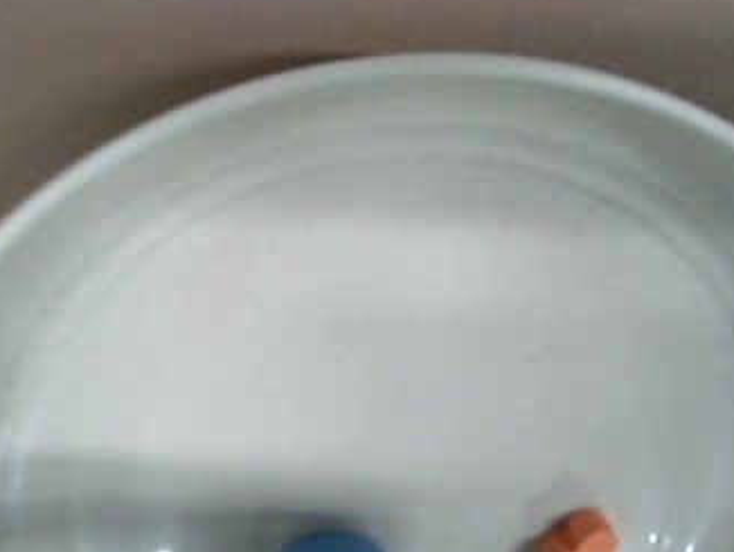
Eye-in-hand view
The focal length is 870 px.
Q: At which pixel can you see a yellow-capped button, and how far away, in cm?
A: I can't tell, because I don't see any yellow-capped button.
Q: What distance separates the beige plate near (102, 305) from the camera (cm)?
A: Close to 15.4 cm.
